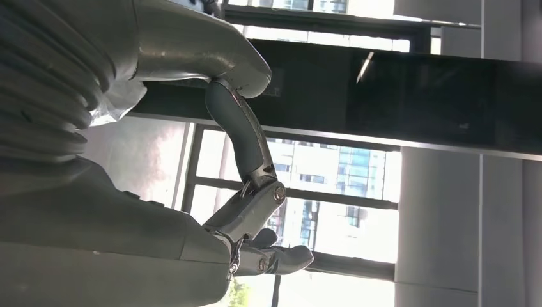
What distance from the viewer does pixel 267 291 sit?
2515 millimetres

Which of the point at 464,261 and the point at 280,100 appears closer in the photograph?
the point at 280,100

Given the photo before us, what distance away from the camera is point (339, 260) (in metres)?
2.446

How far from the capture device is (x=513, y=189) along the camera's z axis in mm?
1666

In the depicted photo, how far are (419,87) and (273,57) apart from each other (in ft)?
0.713

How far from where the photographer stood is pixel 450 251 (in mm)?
2196

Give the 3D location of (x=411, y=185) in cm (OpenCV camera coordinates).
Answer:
(113.7, 26.5, 229.2)

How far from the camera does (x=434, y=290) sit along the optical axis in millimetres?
2178

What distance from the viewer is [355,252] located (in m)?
2.531

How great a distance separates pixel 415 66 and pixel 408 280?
228.1 cm

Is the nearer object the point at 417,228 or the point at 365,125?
the point at 365,125

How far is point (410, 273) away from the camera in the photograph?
221.1 centimetres

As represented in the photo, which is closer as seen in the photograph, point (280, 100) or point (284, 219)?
point (280, 100)

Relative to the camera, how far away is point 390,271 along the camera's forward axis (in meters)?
2.364

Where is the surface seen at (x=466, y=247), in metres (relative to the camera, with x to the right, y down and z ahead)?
(1.509, 0.728, 2.186)

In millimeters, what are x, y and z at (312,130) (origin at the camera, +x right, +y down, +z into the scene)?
(60, -32, 416)

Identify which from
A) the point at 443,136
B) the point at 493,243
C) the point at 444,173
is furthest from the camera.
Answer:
the point at 444,173

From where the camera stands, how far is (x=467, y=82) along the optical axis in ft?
1.335

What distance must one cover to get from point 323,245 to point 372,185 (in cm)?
70.2

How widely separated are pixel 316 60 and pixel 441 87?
0.185 m

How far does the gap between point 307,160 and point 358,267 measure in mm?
1025

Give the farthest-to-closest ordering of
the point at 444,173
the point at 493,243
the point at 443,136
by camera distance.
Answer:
the point at 444,173, the point at 493,243, the point at 443,136

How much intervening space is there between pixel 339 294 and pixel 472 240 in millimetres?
1141
